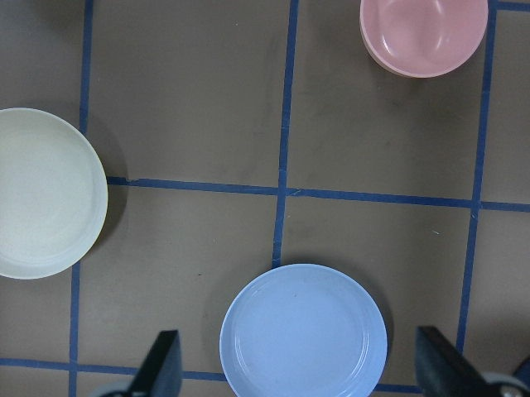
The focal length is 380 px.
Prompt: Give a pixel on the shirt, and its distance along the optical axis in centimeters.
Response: I can't find the shirt in this picture.

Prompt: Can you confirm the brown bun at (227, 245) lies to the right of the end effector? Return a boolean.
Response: I'd need a view that shows the brown bun, and this one doesn't.

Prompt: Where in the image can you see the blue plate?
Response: (302, 334)

